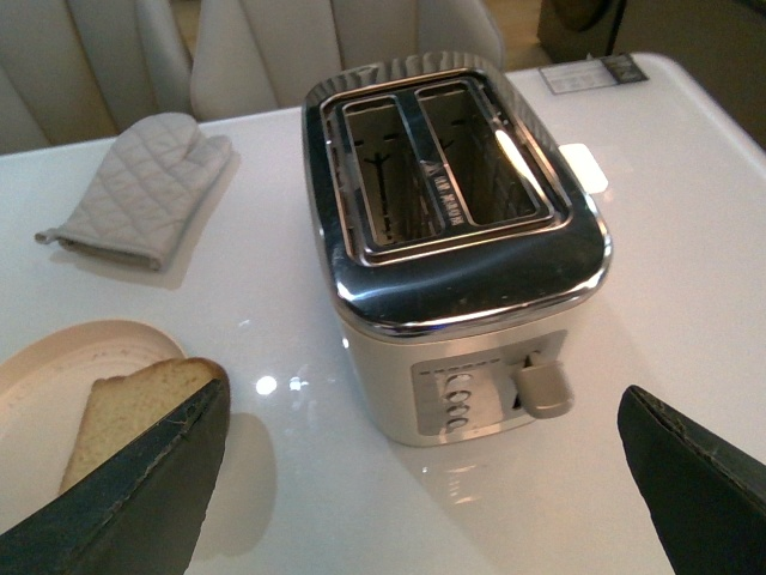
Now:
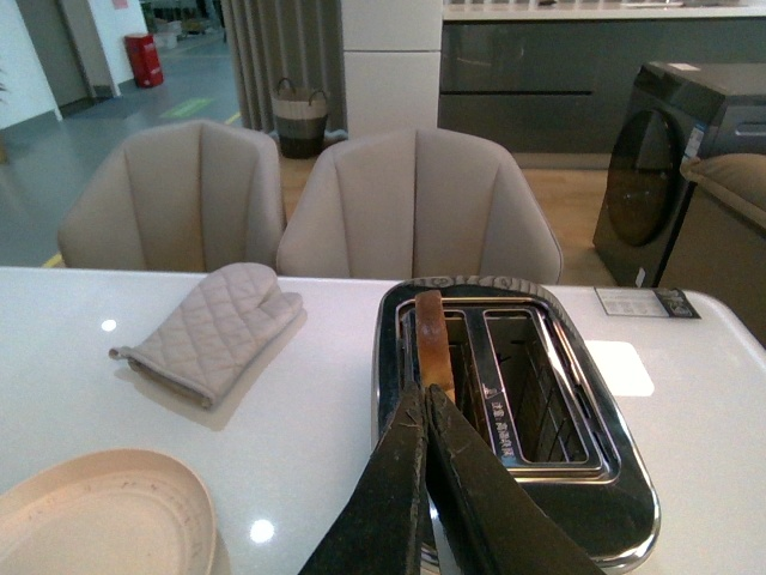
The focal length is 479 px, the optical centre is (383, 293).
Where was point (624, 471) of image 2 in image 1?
[575, 214]
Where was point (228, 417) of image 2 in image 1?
[182, 274]
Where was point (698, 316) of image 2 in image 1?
[646, 78]
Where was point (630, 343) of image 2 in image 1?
[578, 119]
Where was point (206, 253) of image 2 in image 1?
[115, 118]
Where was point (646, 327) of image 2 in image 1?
[595, 99]
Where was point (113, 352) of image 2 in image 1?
[39, 237]
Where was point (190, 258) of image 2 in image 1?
[99, 127]
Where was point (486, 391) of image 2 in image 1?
[427, 168]
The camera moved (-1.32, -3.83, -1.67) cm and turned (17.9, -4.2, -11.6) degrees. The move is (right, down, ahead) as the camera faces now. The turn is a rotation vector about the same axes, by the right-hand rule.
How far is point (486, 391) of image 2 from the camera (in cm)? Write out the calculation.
In image 1: (427, 168)
Lens distortion: small
Corrected for the turn = (427, 168) rotated by (-17.9, 4.2, 11.6) degrees = (470, 334)
Disparity in y = 334 - 391 = -57 px
Pixels from centre = 334 - 293 = 41 px
Depth = (focal length · move down - pixels from centre · move ahead) / disparity = (479 · (-3.83) - 41 · (-1.67)) / (-57) = (-1834.57 - (-68.47)) / (-57) = -1766.1 / (-57) = 31.0 cm
